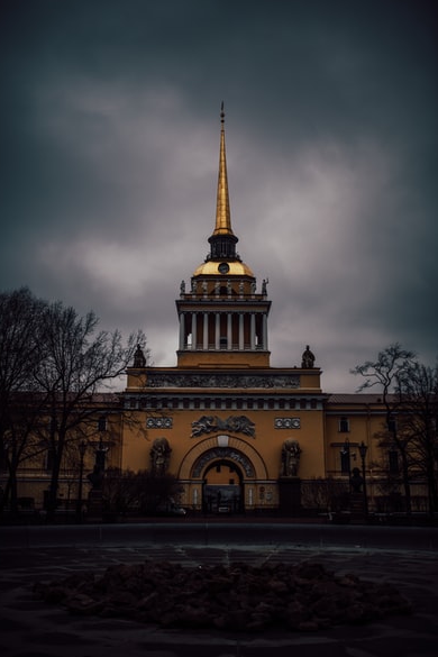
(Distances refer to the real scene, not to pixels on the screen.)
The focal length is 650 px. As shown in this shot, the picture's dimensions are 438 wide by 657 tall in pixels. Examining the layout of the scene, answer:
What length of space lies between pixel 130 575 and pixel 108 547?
821 cm

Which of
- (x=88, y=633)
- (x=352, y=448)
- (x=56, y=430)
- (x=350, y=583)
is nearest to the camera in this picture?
(x=88, y=633)

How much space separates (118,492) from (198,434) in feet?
30.8

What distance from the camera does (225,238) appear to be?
55.9 meters

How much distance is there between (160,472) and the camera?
41.1m

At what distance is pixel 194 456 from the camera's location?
4407cm

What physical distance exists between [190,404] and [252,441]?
4993 millimetres

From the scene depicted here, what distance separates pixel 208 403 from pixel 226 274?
12397 mm

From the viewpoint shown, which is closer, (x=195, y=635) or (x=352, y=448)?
(x=195, y=635)

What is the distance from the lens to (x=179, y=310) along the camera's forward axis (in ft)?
167

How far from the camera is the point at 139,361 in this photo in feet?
154

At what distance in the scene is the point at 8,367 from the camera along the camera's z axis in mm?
26517

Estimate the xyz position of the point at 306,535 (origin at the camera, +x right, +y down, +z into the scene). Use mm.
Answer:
(2309, 5484, 17161)

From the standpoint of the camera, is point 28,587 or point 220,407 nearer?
point 28,587

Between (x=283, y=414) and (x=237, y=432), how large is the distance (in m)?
3.50

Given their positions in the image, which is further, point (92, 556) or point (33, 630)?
point (92, 556)

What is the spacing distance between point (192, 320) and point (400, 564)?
3867 cm

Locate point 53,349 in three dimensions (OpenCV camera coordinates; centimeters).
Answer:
(-743, 96, 2900)

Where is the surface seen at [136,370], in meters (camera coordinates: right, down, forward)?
(-5.92, 2.98, 46.38)

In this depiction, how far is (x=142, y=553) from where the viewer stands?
14.3 metres

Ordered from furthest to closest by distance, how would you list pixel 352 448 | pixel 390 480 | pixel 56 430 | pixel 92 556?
1. pixel 352 448
2. pixel 390 480
3. pixel 56 430
4. pixel 92 556

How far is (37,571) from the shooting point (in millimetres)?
10949

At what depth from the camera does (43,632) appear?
6.13 meters
